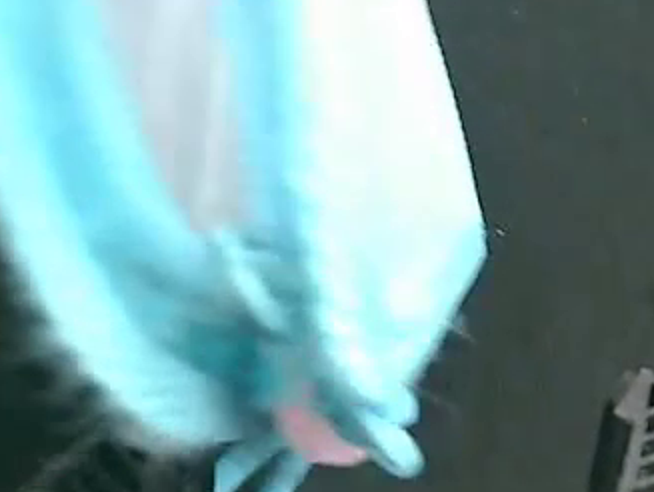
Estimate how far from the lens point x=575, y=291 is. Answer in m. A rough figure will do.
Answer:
0.31 m
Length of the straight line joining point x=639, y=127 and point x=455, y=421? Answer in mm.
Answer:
144 mm
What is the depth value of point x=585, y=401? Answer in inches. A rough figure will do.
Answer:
12 in
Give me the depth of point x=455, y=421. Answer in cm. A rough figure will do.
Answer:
27 cm
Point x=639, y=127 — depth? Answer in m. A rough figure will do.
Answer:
0.35 m
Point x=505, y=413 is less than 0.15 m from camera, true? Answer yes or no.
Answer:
No
